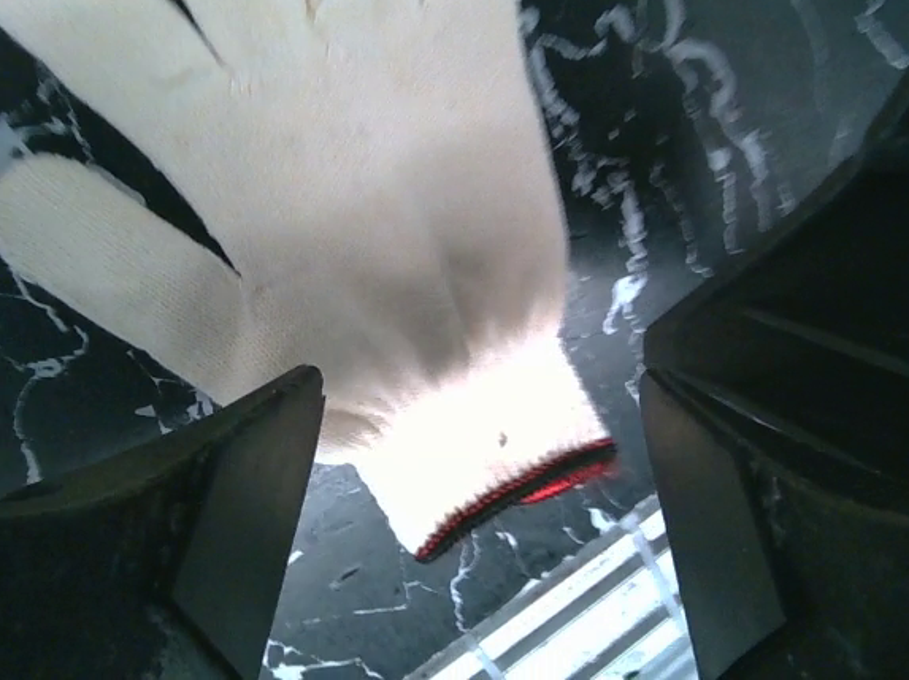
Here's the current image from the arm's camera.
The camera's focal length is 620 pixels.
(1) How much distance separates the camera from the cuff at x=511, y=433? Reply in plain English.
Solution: Judging by eye, the cuff at x=511, y=433 is 193 mm from the camera.
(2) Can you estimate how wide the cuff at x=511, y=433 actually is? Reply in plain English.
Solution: Edge to edge, the cuff at x=511, y=433 spans 43 mm.
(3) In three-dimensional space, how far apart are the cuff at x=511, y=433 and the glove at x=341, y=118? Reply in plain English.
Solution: The Euclidean distance from the cuff at x=511, y=433 to the glove at x=341, y=118 measures 105 mm.
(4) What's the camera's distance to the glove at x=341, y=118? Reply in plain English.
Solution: Along the camera's viewing axis, the glove at x=341, y=118 is 168 mm out.
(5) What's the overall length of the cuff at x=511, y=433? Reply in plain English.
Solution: The actual length of the cuff at x=511, y=433 is close to 71 mm.
